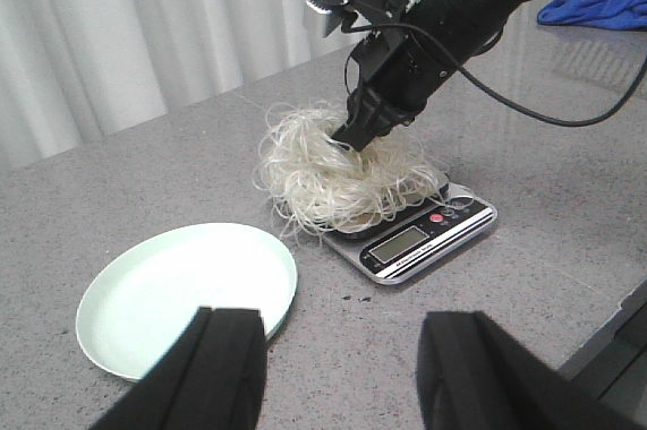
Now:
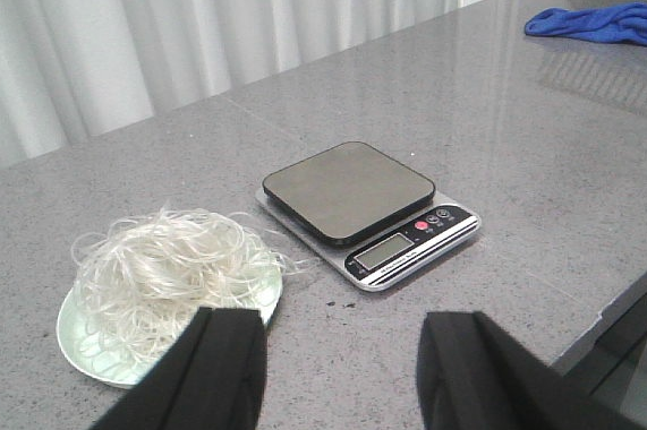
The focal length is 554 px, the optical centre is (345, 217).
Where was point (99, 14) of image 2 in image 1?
[110, 12]
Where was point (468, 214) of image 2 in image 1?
[484, 206]
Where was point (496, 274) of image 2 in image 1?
[513, 266]
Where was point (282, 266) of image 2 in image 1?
[297, 261]
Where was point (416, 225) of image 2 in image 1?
[431, 218]
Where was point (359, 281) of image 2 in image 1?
[375, 274]
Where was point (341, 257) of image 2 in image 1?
[356, 251]
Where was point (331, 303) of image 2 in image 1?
[347, 297]
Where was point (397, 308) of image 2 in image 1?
[413, 301]
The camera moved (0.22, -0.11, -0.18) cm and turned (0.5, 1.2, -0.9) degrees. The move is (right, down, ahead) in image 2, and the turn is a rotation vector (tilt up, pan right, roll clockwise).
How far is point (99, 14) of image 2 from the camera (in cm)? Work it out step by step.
Match in image 1: (110, 12)
Lens distortion: small
Corrected for the turn = (110, 12) rotated by (-0.5, -1.2, 0.9) degrees = (100, 12)
Disparity in y = 12 - 14 = -2 px, too small to triangulate
Estimated depth ~ 70.8 cm
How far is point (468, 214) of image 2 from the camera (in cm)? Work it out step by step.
Match in image 1: (484, 206)
Lens distortion: small
Corrected for the turn = (484, 206) rotated by (-0.5, -1.2, 0.9) degrees = (472, 213)
Disparity in x = 472 - 468 = 4 px, too small to triangulate
Estimated depth ~ 53.5 cm
